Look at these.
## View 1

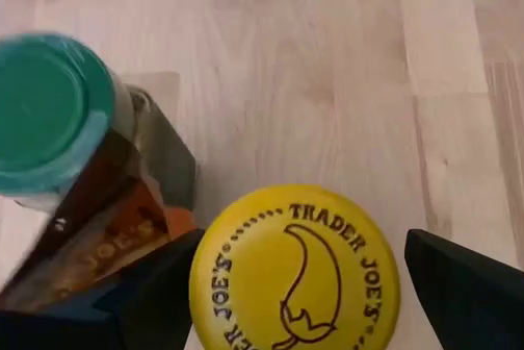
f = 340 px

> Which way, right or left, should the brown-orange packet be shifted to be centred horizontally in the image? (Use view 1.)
Right
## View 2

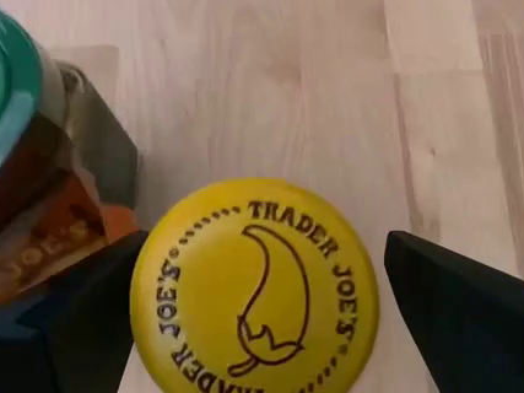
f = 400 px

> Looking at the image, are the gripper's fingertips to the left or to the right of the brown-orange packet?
Right
